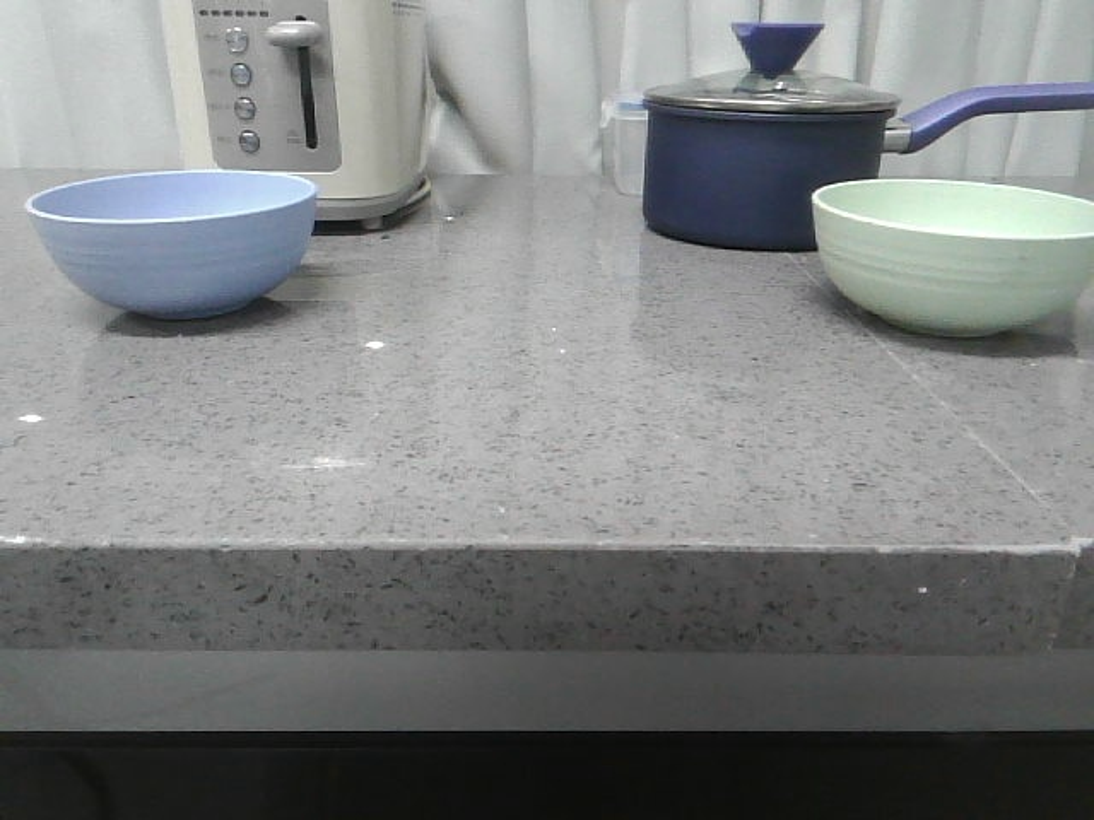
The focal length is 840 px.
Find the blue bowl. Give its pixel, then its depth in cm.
(168, 245), 37.1 cm
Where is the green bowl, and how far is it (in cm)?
(935, 257), 35.5 cm
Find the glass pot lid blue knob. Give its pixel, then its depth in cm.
(776, 46), 55.1 cm
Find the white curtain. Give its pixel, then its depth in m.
(513, 86), 0.837 m
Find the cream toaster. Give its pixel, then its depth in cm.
(327, 96), 54.3 cm
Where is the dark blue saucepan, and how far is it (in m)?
(720, 180), 0.533 m
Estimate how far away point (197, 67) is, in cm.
53.8
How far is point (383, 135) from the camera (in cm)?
57.3
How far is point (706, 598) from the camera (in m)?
0.25
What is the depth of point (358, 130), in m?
0.56
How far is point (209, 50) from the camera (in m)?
0.53
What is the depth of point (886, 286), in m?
0.38
